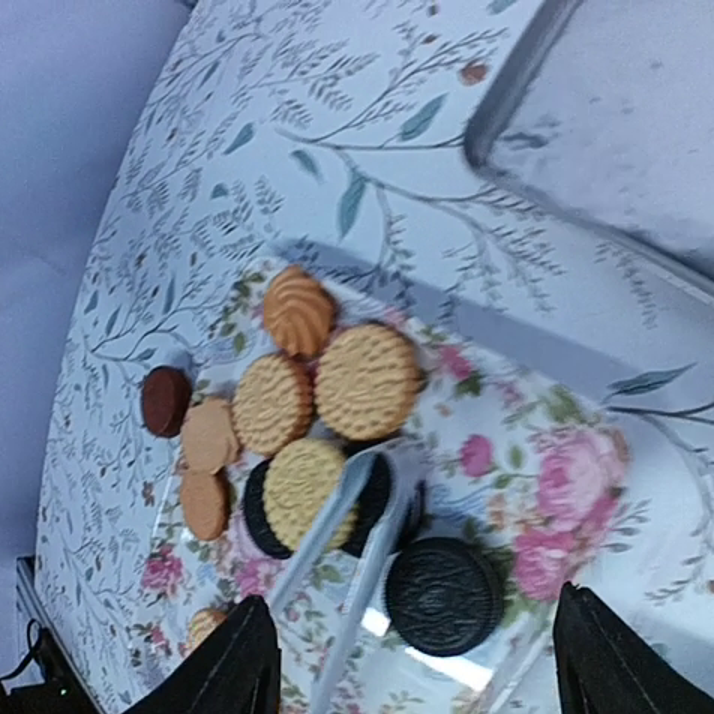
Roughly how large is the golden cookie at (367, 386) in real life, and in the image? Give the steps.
True size ≈ 4.6 cm
Endpoints: (367, 324), (367, 438)
Apparent size = 438 − 324 = 114 px
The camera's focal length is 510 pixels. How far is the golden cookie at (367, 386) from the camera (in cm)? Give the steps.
Depth = focal length × true size / apparent size = 510 × 4.6 / 114 = 20.6 cm
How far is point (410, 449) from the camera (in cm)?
19.8
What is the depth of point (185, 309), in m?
0.311
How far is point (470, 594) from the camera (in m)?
0.165
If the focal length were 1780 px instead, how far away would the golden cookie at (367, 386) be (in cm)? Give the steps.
Depth = focal length × true size / apparent size = 1780 × 4.6 / 114 = 71.8 cm
